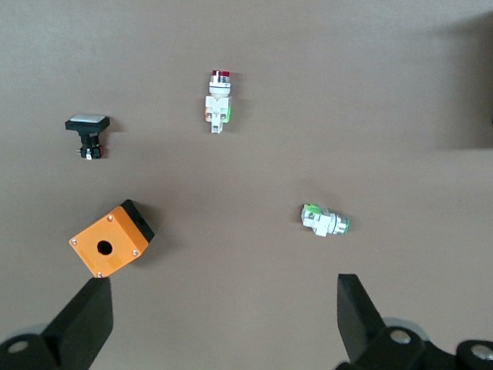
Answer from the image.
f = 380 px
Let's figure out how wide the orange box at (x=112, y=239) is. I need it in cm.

9.5 centimetres

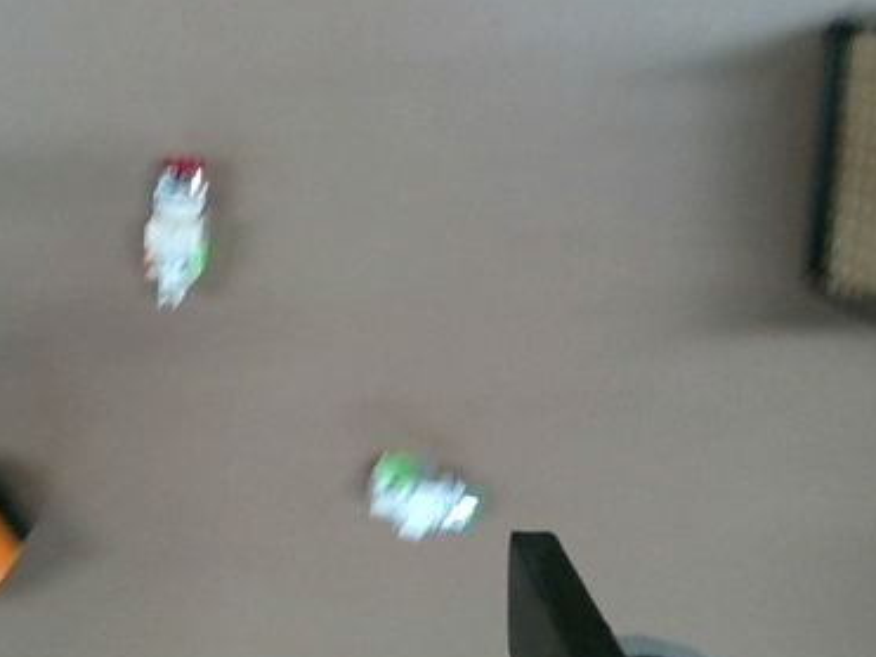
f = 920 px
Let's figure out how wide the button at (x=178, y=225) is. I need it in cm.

3.8 centimetres

